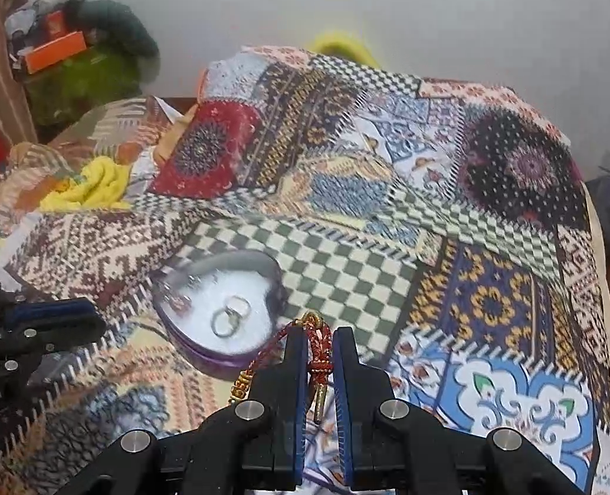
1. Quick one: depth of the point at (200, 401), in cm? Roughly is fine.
22 centimeters
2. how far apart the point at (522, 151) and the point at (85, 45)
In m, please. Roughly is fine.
1.64 meters
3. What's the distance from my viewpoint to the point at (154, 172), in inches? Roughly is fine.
26 inches
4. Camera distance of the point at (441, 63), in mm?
1196 millimeters
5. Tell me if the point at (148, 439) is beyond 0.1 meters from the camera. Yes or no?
no
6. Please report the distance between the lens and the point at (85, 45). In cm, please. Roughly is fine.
118 centimeters
